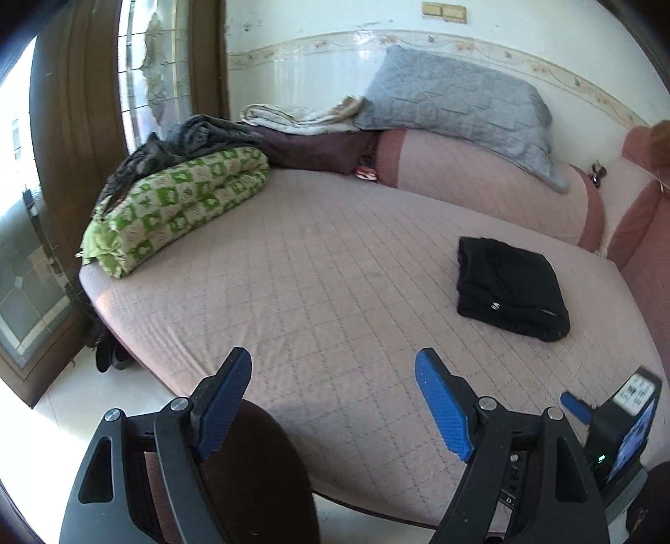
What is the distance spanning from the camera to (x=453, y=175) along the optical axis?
64.7 cm

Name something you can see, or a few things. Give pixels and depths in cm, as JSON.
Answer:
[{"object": "pink quilted bed", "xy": [318, 267], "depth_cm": 40.1}, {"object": "pink bolster", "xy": [494, 188], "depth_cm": 60.4}, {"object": "black pants", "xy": [511, 288], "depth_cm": 29.8}, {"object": "folded green patterned quilt", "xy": [176, 205], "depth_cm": 41.2}, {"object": "grey pillow", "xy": [460, 109], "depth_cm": 54.1}]

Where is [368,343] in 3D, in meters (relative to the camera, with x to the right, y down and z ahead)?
(0.040, 0.072, 0.289)

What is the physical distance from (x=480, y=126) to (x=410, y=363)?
67.0 centimetres

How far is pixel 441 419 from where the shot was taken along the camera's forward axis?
0.078 meters

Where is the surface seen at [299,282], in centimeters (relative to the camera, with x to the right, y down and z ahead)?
(-4.8, 0.2, 37.2)

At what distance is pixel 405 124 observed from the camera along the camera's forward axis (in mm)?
662

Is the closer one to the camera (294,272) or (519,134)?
(294,272)

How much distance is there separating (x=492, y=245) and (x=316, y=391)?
0.346 metres

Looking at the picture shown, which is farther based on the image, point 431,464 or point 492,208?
point 492,208

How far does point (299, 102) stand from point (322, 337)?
1.166 metres

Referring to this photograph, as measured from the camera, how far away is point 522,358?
26.2cm

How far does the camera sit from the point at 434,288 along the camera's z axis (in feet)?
1.217

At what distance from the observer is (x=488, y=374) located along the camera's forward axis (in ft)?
0.818

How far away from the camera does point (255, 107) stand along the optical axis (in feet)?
2.340

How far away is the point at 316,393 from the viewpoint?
24.2cm

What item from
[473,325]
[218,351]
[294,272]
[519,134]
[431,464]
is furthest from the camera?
[519,134]

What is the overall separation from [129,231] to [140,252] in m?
0.059
